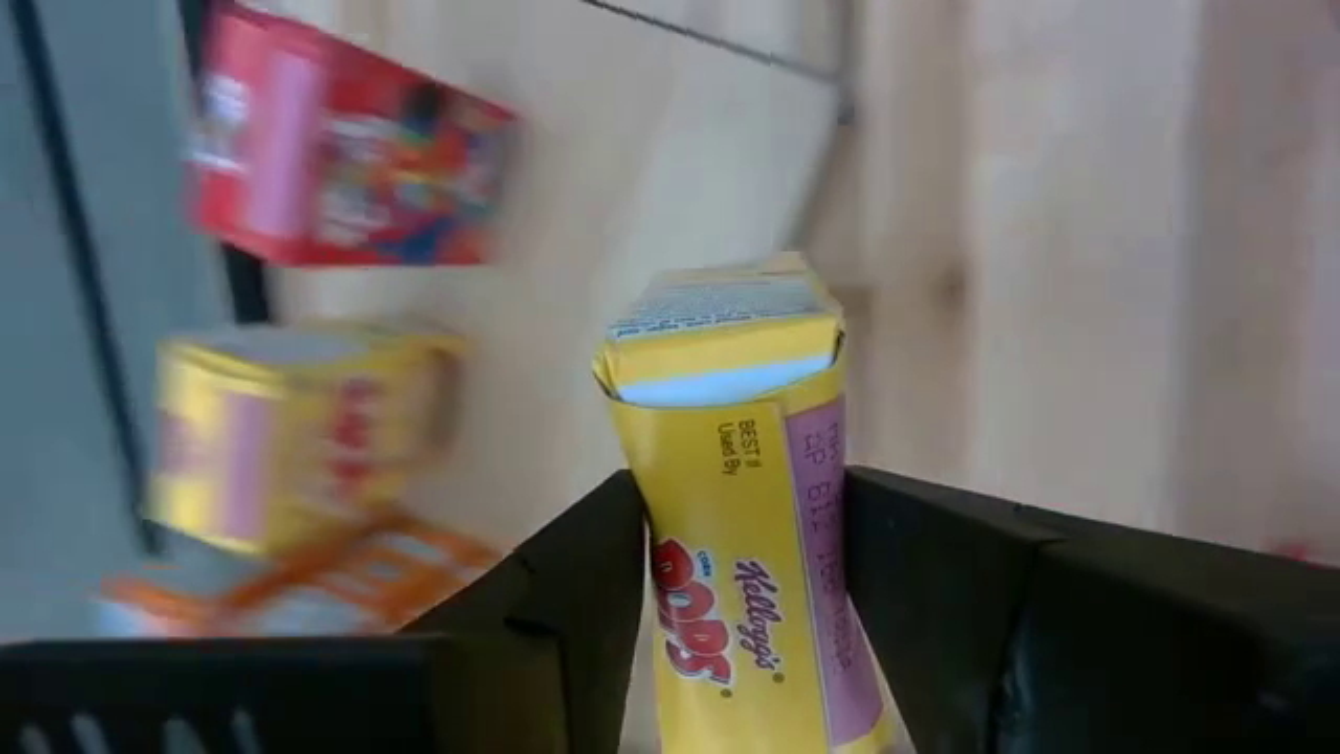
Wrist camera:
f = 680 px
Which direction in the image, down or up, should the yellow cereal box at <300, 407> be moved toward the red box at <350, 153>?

up

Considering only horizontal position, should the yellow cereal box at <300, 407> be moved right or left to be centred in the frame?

right

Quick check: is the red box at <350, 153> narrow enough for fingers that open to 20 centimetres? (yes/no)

yes

